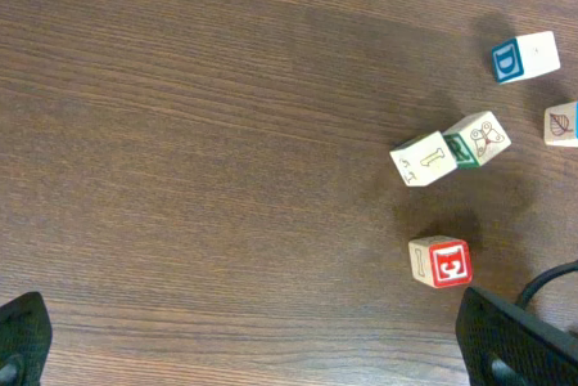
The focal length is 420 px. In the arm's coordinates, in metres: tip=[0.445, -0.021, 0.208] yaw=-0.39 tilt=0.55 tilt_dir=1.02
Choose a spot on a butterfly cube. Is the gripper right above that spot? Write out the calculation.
Butterfly cube: pixel (477, 138)
Going straight down, the gripper lands at: (226, 235)
Offset right in the image: about 0.181 m
Offset up in the image: about 0.072 m
Image right, in the arm's axes = (cos(yaw), sin(yaw)) = (cos(-0.39), sin(-0.39)) = (0.925, -0.380)
Image up, in the arm's axes = (-sin(yaw), cos(yaw)) = (0.380, 0.925)
Move = offset right * image right + offset up * image up = 0.181 * (0.925, -0.380) + 0.072 * (0.380, 0.925) = (0.195, -0.002) m
New position = tip + move = (0.445, -0.021) + (0.195, -0.002) = (0.640, -0.023) m
Distance to move = sqrt(0.195^2 + (-0.002)^2) = 0.195 m
Lined up (within 0.02 m)? 0.195 >= 0.02, so no
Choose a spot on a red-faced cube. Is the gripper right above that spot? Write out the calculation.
Red-faced cube: pixel (439, 252)
Going straight down, the gripper lands at: (226, 235)
Offset right in the image: about 0.151 m
Offset up in the image: about -0.010 m
Image right, in the arm's axes = (cos(yaw), sin(yaw)) = (cos(-0.39), sin(-0.39)) = (0.925, -0.380)
Image up, in the arm's axes = (-sin(yaw), cos(yaw)) = (0.380, 0.925)
Move = offset right * image right + offset up * image up = 0.151 * (0.925, -0.380) + (-0.010) * (0.380, 0.925) = (0.136, -0.067) m
New position = tip + move = (0.445, -0.021) + (0.136, -0.067) = (0.581, -0.088) m
Distance to move = sqrt(0.136^2 + (-0.067)^2) = 0.152 m
Lined up (within 0.02 m)? 0.152 >= 0.02, so no
